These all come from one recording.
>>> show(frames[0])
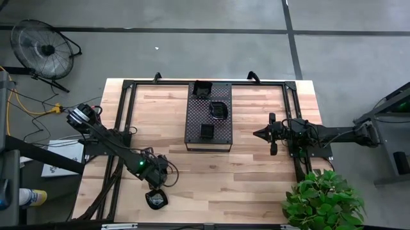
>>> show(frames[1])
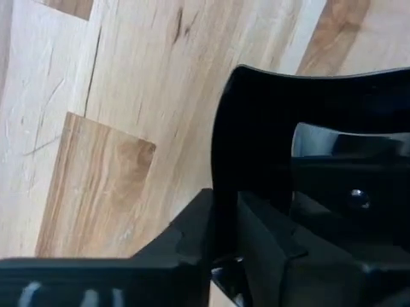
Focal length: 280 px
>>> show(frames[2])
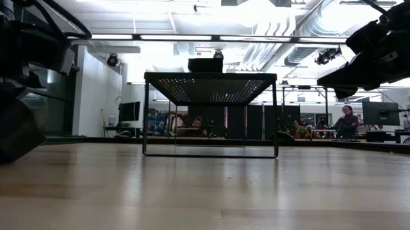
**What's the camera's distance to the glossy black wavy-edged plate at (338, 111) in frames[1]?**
4.3 inches.

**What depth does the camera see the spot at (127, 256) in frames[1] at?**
5.4 inches.

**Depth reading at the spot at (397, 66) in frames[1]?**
4.4 inches.

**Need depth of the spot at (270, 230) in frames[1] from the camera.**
2.8 inches.

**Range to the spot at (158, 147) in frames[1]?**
5.0 inches.

